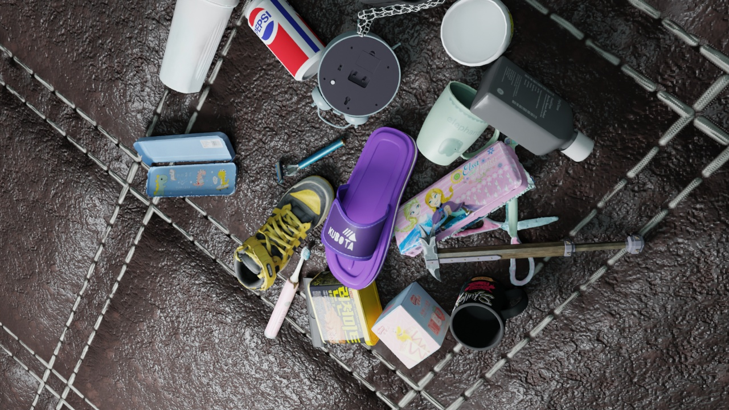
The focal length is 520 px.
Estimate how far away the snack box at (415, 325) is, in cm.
88.7
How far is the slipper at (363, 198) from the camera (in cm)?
81.9
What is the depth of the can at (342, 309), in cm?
93.7
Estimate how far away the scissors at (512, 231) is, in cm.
82.8
